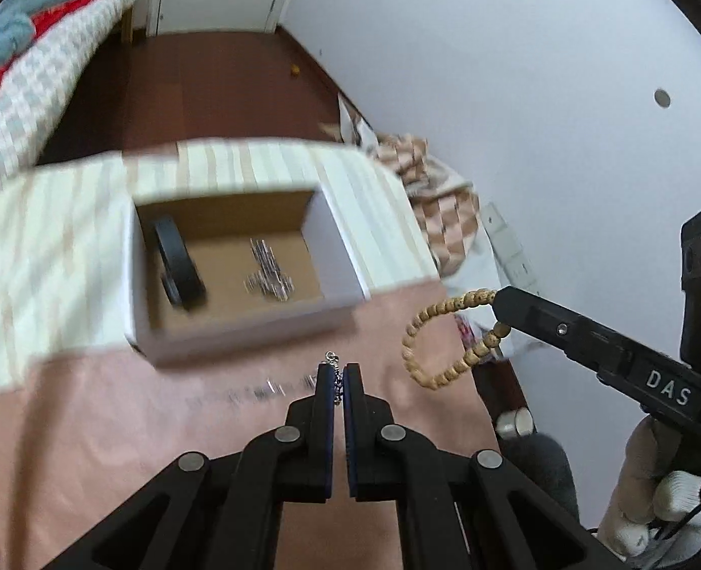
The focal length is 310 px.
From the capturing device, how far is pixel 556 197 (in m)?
0.656

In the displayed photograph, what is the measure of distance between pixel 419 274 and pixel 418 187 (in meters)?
0.489

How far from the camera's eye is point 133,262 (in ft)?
0.621

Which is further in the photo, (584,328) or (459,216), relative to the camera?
(459,216)

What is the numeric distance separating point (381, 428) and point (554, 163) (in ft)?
2.751

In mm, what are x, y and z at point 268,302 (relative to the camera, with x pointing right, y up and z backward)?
(-77, -17, -284)

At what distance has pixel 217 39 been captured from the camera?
1.376m

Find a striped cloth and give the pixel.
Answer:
(55, 230)

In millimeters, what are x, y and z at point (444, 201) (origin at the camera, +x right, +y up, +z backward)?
(262, 231, -810)

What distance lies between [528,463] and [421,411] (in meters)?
0.189

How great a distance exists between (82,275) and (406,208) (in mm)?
399

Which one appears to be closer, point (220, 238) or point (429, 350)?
point (220, 238)

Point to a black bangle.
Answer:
(180, 269)

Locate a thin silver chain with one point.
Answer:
(330, 359)

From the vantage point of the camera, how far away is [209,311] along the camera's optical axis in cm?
25.7

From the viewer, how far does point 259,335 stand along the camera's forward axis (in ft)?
0.786

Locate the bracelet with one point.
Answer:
(434,337)

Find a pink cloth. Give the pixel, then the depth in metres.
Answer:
[181, 427], 0.203 metres

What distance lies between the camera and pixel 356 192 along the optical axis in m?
0.399

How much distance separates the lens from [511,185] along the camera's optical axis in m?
0.764

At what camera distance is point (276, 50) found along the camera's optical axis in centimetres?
149.9

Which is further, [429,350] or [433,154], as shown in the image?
[433,154]

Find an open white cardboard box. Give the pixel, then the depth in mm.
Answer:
(346, 256), 260 mm
